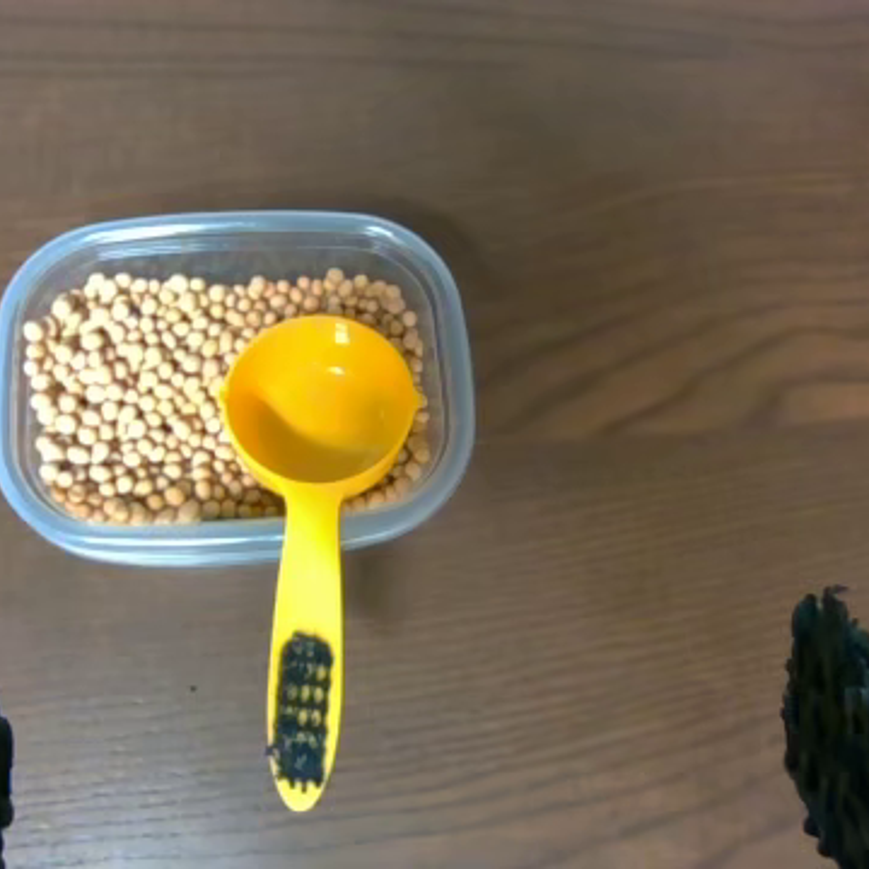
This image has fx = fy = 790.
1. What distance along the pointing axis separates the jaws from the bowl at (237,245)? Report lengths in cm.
21.2cm
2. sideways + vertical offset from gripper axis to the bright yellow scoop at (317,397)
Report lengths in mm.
left: 18mm; down: 33mm
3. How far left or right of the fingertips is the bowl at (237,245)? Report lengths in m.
left: 0.048m
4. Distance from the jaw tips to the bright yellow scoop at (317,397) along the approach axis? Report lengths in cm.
18.5cm
